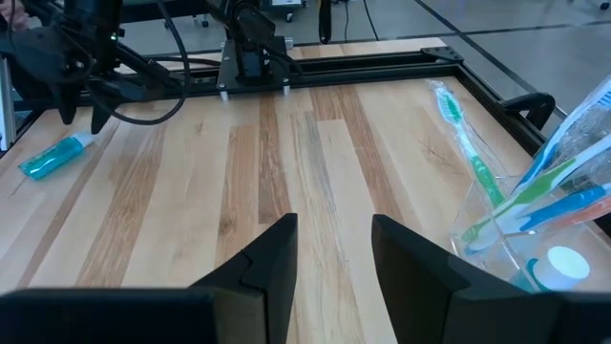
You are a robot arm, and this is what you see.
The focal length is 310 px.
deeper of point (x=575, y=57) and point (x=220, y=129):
point (x=575, y=57)
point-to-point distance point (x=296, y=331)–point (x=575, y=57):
324.1 cm
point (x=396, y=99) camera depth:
51.6 cm
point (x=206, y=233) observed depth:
33.5 cm
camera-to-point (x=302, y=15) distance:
314.8 cm
